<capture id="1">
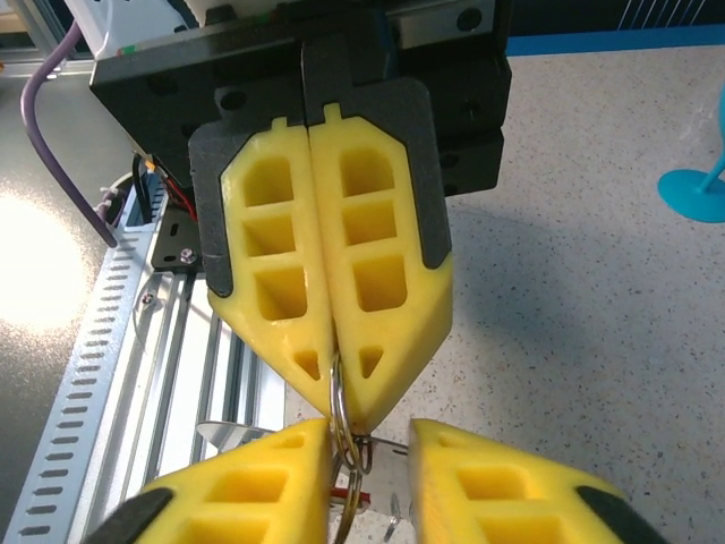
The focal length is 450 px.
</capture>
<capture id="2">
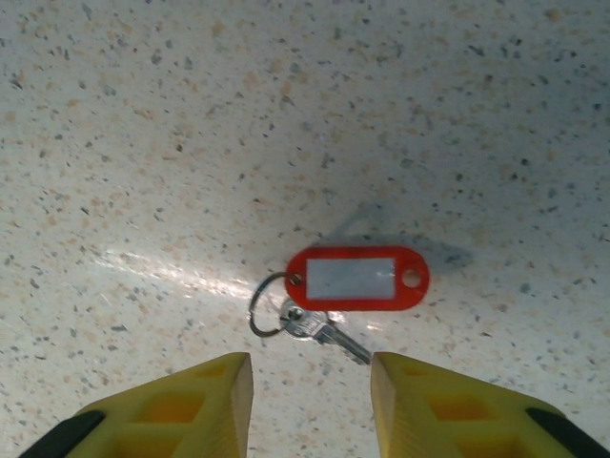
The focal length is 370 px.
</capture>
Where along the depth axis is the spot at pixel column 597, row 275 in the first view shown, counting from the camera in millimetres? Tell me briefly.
Approximately 385 mm.
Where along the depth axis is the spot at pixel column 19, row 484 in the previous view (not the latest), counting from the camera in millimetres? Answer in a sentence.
I'd estimate 296 mm.
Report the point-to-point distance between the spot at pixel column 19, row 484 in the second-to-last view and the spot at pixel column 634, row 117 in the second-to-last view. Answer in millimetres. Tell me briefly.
Around 681 mm.
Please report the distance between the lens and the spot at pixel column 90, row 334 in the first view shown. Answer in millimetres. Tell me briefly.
Close to 362 mm.
